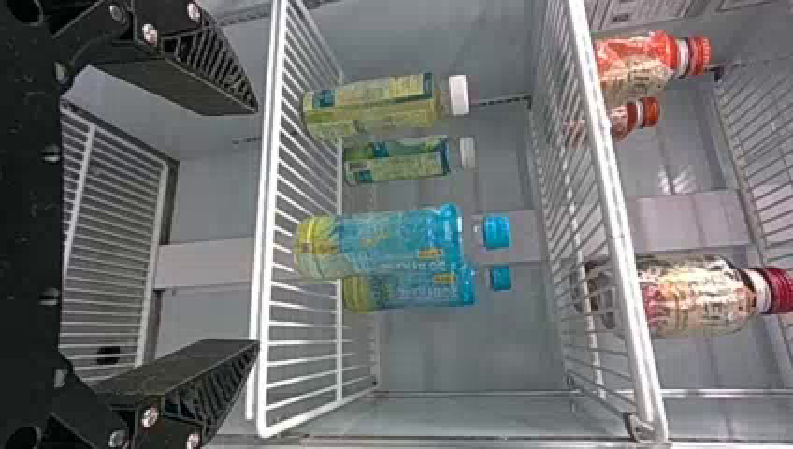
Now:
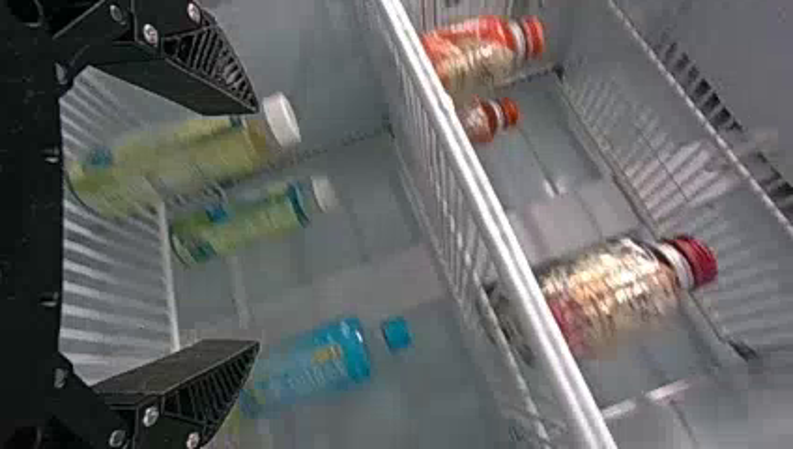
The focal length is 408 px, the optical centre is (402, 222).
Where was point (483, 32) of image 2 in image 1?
[650, 50]
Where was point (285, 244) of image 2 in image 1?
[414, 181]
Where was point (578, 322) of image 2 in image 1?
[659, 310]
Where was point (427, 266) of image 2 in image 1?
[531, 230]
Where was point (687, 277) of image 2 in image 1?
[764, 302]
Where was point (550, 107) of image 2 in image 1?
[694, 107]
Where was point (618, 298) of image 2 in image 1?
[697, 301]
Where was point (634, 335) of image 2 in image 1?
[702, 331]
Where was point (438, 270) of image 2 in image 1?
[541, 235]
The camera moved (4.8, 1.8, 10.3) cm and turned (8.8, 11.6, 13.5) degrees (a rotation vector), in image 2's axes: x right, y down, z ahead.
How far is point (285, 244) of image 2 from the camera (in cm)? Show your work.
Same point in image 1: (414, 181)
Lens distortion: small
With the camera's turn undone = (414, 181) rotated by (-8.8, -11.6, -13.5) degrees = (329, 251)
Disparity in x = 329 - 285 = 44 px
Pixels from centre = 329 - 402 = -73 px
Depth = (focal length * move right - pixels from centre * move ahead) / disparity = (408 * 4.8 - (-73) * 10.3) / 44 = (1958.4 - (-751.9)) / 44 = 2710.3 / 44 = 61.6 cm
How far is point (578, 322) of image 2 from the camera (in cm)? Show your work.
Same point in image 1: (659, 310)
Lens distortion: small
With the camera's turn undone = (659, 310) rotated by (-8.8, -11.6, -13.5) degrees = (581, 315)
Disparity in y = 315 - 322 = -7 px, too small to triangulate
Estimated depth ~ 23.8 cm
